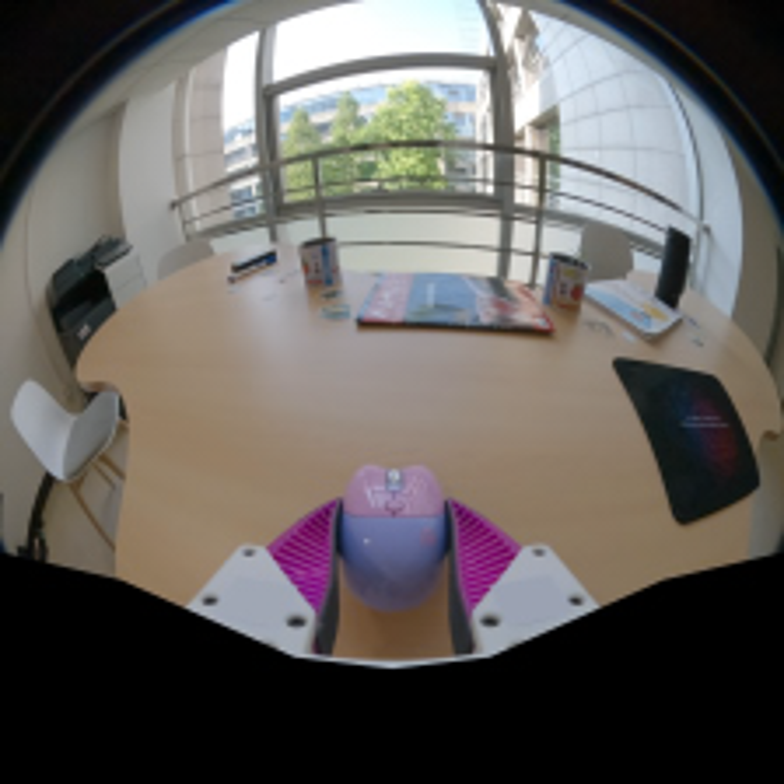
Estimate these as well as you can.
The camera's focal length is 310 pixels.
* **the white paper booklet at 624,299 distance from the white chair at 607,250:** 86.1 cm
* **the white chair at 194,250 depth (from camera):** 124.4 cm
